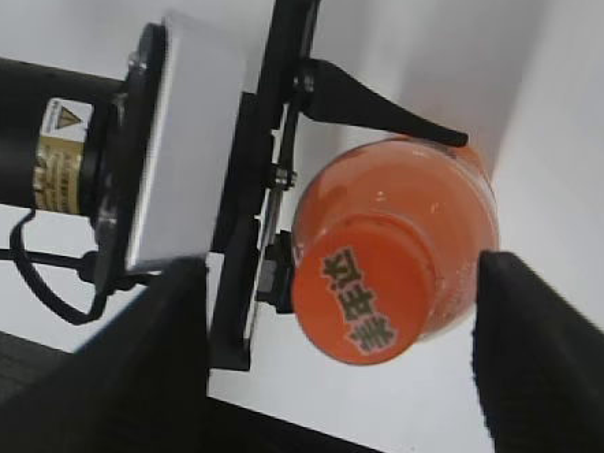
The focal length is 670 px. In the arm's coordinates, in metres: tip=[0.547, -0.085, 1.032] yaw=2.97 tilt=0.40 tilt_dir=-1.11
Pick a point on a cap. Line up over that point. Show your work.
Cap: at (361, 299)
Where the gripper would land: (364, 278)
Error right in the image ≈ 0.000 m
Error up in the image ≈ -0.005 m
Image right, in the arm's axes = (cos(yaw), sin(yaw)) = (cos(2.97), sin(2.97)) = (-0.985, 0.171)
Image up, in the arm's axes = (-sin(yaw), cos(yaw)) = (-0.171, -0.985)
Move = error right × image right + error up × image up = 0.000 × (-0.985, 0.171) + (-0.005) × (-0.171, -0.985) = (0.001, 0.005) m
Goal = tip + move = (0.547, -0.085) + (0.001, 0.005) = (0.548, -0.080) m
Length of the move = √(0.001² + 0.005²) = 0.005 m
Lined up to begin with (within 0.02 m)? 0.005 < 0.02, so yes
